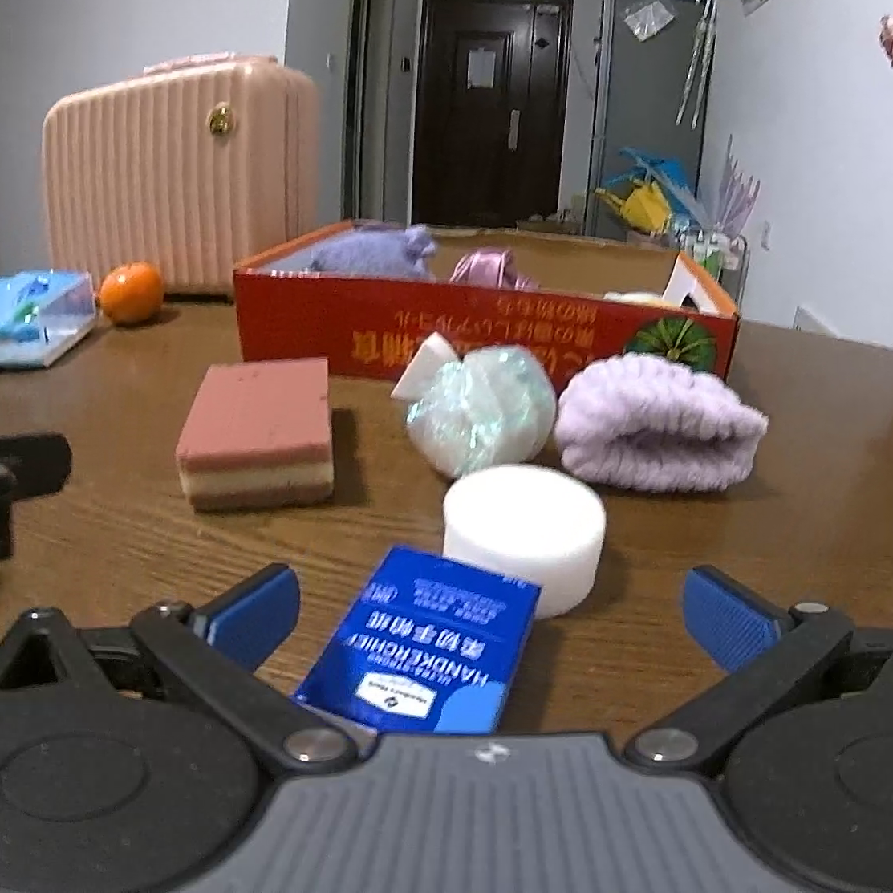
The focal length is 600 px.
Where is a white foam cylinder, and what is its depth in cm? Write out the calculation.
Pixel: (525, 533)
Opposite edges: (456, 480), (595, 576)
Span in pixels = sqrt((595 - 456)^2 + (576 - 480)^2) = 169 px
Physical span: about 6.3 cm
Depth = focal length * physical span / span in pixels = 600 * 6.3 / 169 = 22.4 cm
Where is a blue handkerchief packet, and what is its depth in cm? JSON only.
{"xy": [425, 641], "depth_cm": 16.2}
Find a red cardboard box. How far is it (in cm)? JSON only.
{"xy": [485, 324], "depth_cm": 35.7}
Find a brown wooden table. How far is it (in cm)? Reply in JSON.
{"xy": [854, 493], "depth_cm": 29.9}
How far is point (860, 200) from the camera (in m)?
1.05
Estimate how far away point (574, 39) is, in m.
3.85
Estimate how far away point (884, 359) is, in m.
0.54
